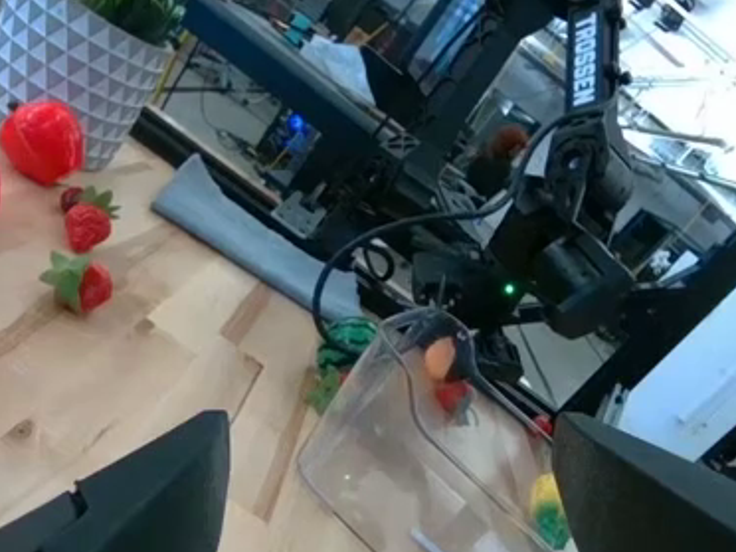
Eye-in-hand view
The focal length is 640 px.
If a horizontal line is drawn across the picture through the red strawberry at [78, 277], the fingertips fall below it.
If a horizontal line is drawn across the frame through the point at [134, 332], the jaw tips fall below it.
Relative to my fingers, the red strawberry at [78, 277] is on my left.
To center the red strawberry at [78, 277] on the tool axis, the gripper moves 144 millimetres left and 34 millimetres down.
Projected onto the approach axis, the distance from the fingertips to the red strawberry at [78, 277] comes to 223 millimetres.
